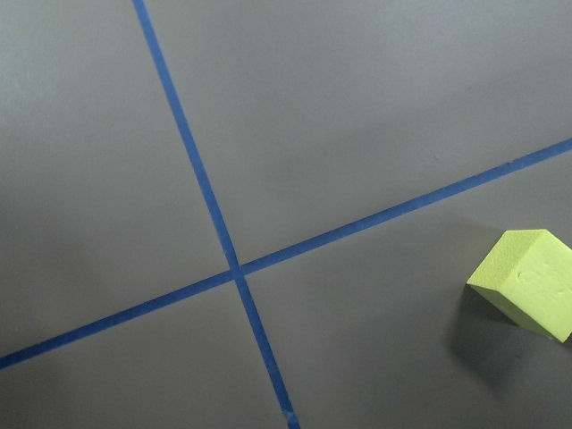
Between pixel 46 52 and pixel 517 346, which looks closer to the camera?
pixel 517 346

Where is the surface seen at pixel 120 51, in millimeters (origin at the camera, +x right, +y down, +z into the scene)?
(-155, -155, 388)

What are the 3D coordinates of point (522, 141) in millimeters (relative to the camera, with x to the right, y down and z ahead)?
(214, -68, 377)

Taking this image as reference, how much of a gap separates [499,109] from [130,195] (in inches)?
13.59

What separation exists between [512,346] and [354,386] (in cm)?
14.4

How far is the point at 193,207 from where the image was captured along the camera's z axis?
14.88 inches

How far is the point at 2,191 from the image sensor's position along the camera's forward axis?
15.02 inches

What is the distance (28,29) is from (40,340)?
291mm

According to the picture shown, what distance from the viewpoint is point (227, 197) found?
378mm

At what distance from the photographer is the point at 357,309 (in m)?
0.37

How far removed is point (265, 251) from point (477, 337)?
202mm

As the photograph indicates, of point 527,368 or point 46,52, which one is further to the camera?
point 46,52

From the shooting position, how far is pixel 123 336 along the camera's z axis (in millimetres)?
371

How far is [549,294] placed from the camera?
0.31 meters

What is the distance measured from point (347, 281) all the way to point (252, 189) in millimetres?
118

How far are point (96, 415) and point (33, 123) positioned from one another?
271mm

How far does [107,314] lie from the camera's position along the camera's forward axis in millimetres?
373

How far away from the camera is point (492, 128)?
37.8 centimetres

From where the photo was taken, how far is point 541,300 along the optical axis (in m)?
0.31

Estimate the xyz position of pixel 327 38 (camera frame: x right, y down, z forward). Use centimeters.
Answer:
(3.8, -16.5, 38.6)
